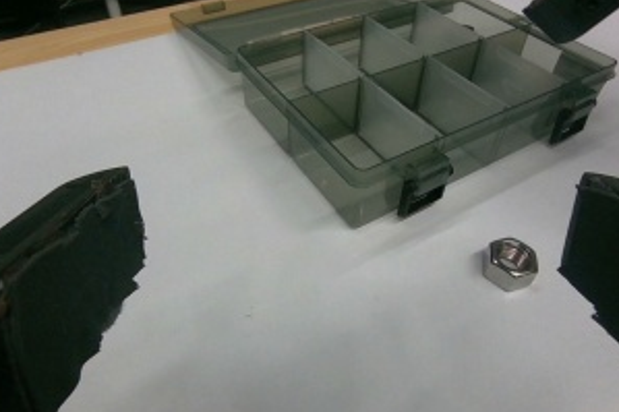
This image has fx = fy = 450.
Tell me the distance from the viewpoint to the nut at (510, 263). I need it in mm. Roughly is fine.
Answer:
198 mm
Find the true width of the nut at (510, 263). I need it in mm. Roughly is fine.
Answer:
23 mm
